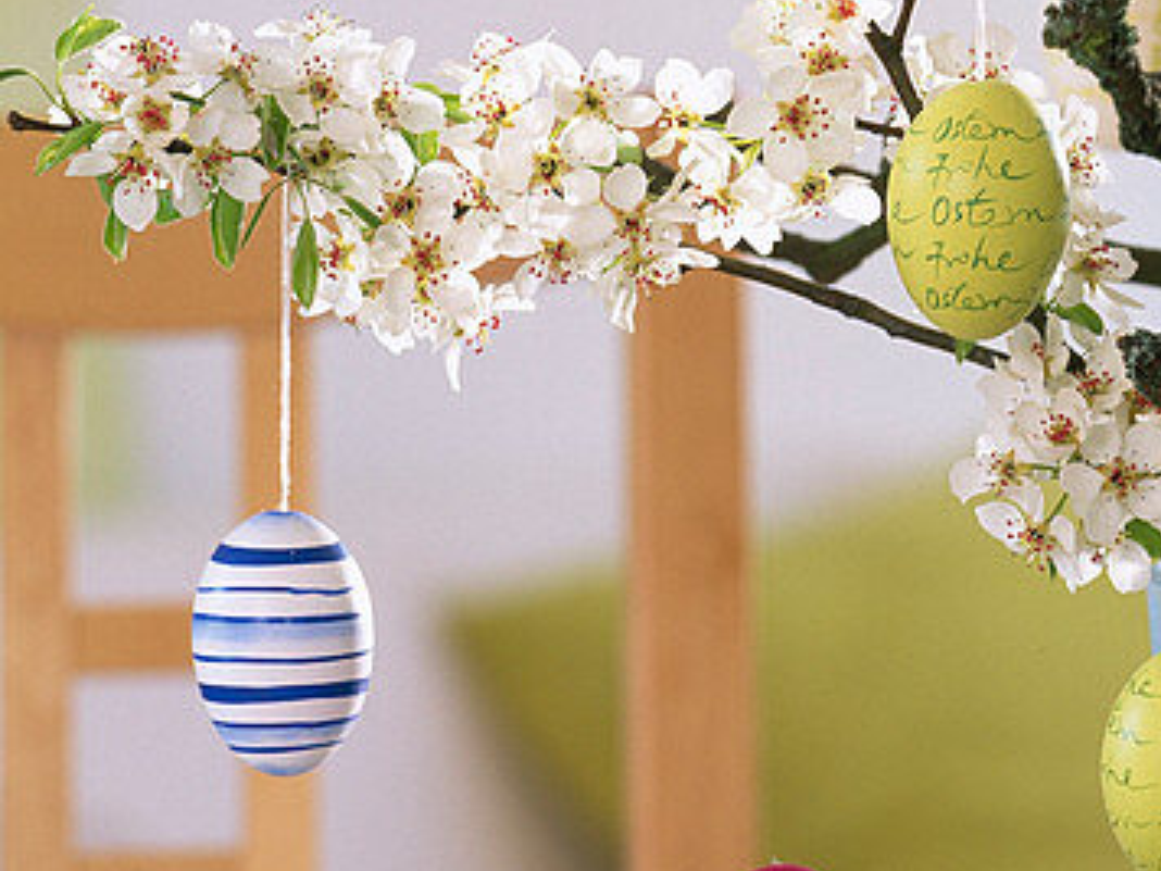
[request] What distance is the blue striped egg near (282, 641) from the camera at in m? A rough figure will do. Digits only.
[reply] 1.6
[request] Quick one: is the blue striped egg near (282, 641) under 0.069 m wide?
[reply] yes
